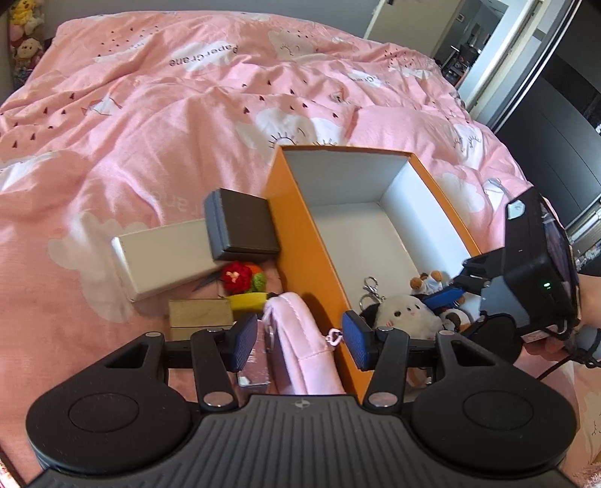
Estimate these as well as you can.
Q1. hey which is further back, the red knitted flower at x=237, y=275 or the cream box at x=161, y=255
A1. the red knitted flower

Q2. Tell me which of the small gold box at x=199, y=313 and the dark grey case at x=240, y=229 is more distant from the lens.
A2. the dark grey case

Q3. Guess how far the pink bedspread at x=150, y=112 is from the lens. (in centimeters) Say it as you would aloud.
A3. thirty-five centimetres

